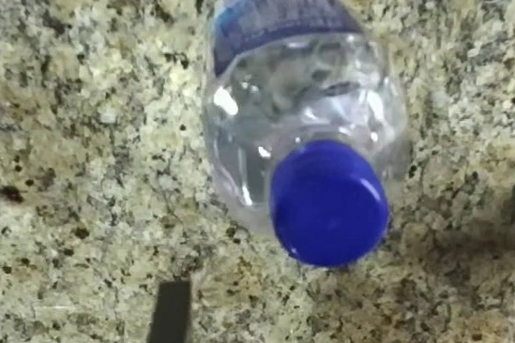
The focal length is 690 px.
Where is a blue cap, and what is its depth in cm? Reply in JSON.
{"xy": [330, 210], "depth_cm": 17.6}
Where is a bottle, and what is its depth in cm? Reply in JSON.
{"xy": [305, 114], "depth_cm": 19.8}
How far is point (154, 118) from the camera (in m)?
0.347
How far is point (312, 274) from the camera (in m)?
0.398
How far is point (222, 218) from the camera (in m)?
0.377
